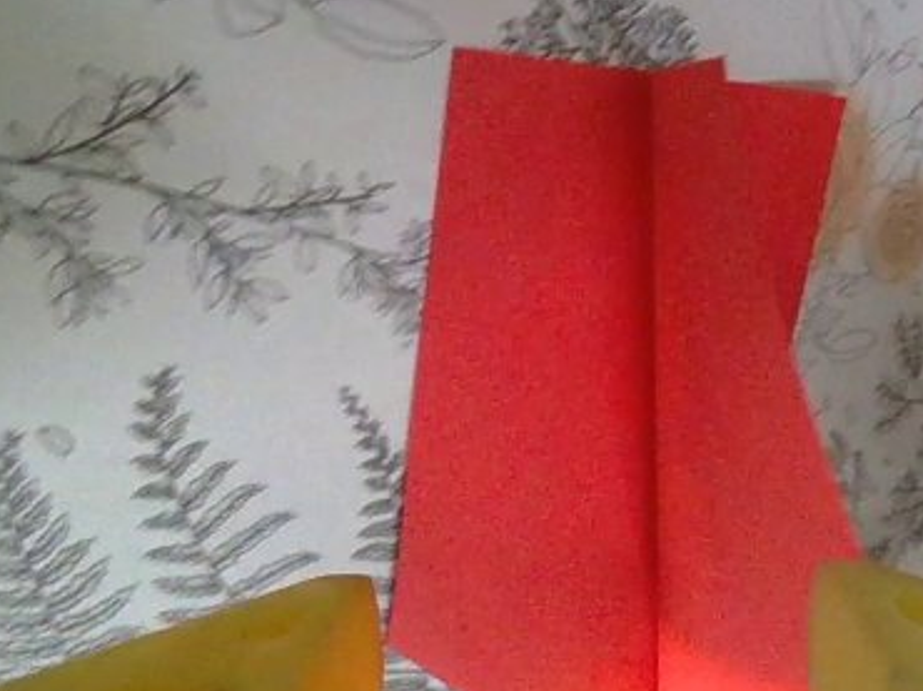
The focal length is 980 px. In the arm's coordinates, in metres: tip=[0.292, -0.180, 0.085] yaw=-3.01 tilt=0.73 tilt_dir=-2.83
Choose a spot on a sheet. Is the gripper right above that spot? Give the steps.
Sheet: pixel (592, 410)
Spot straight below the gripper: (280, 381)
Error right in the image ~ 0.058 m
Error up in the image ~ -0.024 m
Image right, in the arm's axes = (cos(yaw), sin(yaw)) = (cos(-3.01), sin(-3.01)) = (-0.991, -0.131)
Image up, in the arm's axes = (-sin(yaw), cos(yaw)) = (0.131, -0.991)
Move = error right * image right + error up * image up = 0.058 * (-0.991, -0.131) + (-0.024) * (0.131, -0.991) = (-0.061, 0.016) m
Target = tip + move = (0.292, -0.180) + (-0.061, 0.016) = (0.231, -0.164) m
Length of the move = sqrt((-0.061)**2 + 0.016**2) = 0.063 m
Lined up (within 0.02 m)? 0.063 >= 0.02, so no
